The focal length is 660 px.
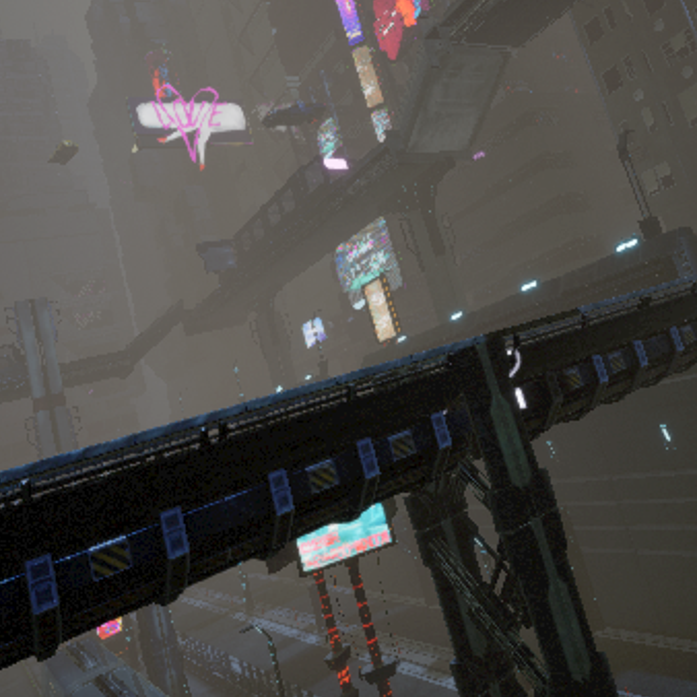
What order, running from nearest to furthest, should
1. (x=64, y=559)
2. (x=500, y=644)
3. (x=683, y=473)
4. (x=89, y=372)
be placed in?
(x=64, y=559), (x=500, y=644), (x=683, y=473), (x=89, y=372)

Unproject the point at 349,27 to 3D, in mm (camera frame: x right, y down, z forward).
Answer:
(18, -27633, 53878)

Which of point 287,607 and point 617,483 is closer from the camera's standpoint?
point 617,483

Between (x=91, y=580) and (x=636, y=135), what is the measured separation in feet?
105

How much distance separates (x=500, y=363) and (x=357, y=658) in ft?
91.1

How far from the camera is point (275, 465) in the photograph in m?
9.82

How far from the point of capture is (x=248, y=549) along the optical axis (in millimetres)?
9409

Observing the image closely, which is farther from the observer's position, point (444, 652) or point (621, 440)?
point (444, 652)

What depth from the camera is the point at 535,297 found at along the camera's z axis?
91.6ft

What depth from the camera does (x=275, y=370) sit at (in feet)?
199

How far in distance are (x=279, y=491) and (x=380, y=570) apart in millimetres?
37124

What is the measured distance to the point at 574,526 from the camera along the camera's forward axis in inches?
1112

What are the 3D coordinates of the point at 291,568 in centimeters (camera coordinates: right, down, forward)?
(-388, 1672, 5710)

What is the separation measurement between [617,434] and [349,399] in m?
18.7

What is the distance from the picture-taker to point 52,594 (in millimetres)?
8012

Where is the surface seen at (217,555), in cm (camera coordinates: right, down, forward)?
(-153, 248, 914)

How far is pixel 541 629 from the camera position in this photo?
35.6ft

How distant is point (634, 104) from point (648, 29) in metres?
4.18

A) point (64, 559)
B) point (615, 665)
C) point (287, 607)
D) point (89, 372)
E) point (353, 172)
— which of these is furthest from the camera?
point (89, 372)

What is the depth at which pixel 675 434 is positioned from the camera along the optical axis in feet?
75.1

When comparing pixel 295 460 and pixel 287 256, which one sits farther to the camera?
pixel 287 256

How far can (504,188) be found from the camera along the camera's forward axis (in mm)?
43408

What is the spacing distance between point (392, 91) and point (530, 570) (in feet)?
141
